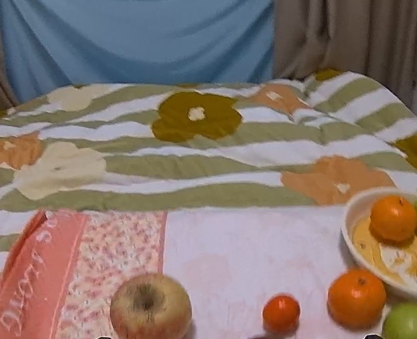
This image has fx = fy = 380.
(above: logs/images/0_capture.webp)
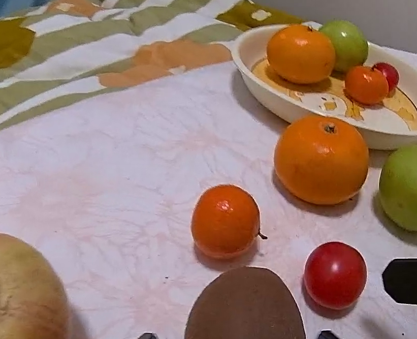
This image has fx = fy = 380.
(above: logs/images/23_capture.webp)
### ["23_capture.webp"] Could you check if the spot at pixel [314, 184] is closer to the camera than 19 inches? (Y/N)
Y

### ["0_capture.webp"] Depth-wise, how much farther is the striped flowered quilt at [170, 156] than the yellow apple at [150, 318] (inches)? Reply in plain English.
Close to 26.4 inches.

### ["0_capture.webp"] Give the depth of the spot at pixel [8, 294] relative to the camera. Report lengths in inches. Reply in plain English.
Somewhere near 13.2 inches.

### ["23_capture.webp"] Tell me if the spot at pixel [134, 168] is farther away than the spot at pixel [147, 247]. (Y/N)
Y

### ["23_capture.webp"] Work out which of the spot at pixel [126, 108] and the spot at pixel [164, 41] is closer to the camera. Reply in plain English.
The spot at pixel [126, 108], I think.

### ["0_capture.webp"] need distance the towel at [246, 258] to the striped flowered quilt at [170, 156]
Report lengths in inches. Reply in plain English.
approx 22.6 inches

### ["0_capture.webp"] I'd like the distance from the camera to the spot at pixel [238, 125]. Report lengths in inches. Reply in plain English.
40.4 inches from the camera.

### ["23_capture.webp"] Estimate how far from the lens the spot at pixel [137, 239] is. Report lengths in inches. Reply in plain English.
The camera is 7.9 inches from the spot at pixel [137, 239].

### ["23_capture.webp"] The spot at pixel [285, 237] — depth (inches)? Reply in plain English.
Looks like 8.1 inches.

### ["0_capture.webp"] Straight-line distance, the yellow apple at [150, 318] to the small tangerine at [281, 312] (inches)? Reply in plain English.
roughly 4.7 inches

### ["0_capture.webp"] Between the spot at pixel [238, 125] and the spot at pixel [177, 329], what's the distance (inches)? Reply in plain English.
They're about 30.5 inches apart.

